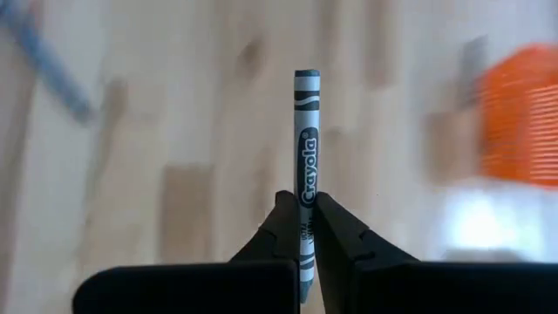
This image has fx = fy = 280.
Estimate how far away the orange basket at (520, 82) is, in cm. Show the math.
True span ≈ 14.2 cm
Edges: (519, 51), (519, 180)
Span in pixels = 180 − 51 = 129 px
Distance from the camera = focal length × true span ÷ span in pixels = 280 × 14.2 ÷ 129 = 30.8 cm
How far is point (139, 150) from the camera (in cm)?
21.9
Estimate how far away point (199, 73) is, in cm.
23.9
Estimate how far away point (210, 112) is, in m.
0.239
